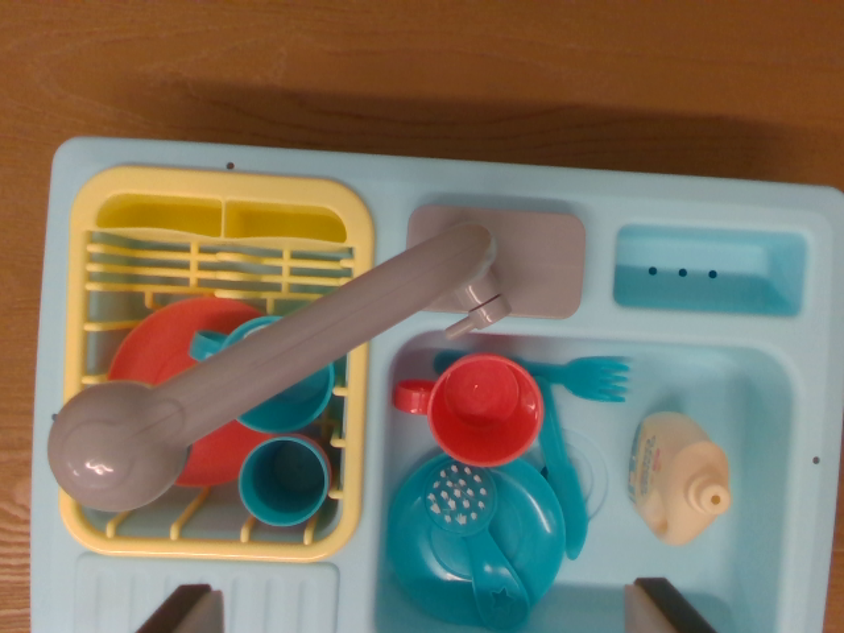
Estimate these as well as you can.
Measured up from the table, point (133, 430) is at 30.1 cm.
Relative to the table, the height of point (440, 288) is 24.8 cm.
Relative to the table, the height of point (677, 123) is 0.0 cm.
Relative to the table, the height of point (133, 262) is 7.4 cm.
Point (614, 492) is 3.3 cm above the table.
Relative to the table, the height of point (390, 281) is 26.1 cm.
